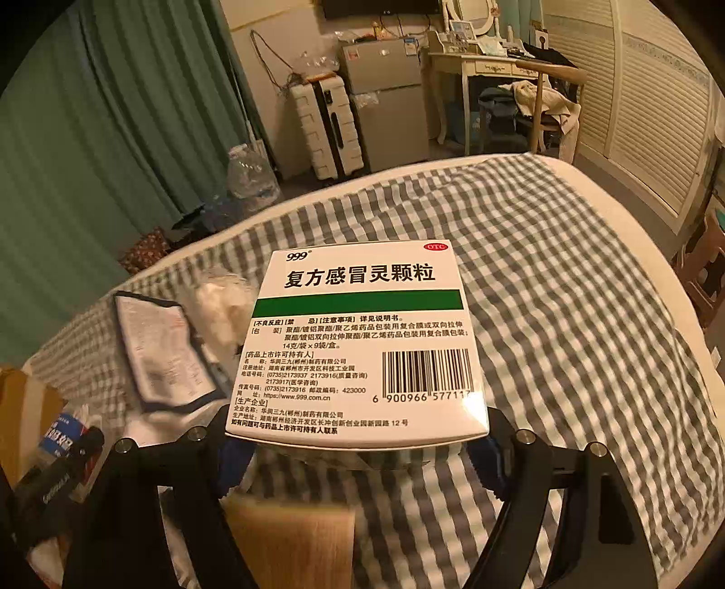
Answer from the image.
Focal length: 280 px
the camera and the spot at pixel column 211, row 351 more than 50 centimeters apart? no
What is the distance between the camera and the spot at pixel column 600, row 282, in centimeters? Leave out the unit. 19.5
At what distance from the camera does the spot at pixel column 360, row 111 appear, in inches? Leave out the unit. 46.1
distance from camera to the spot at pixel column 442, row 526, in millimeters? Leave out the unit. 133
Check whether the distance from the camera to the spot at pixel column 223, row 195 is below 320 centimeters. yes
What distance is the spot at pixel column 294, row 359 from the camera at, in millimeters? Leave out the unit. 85
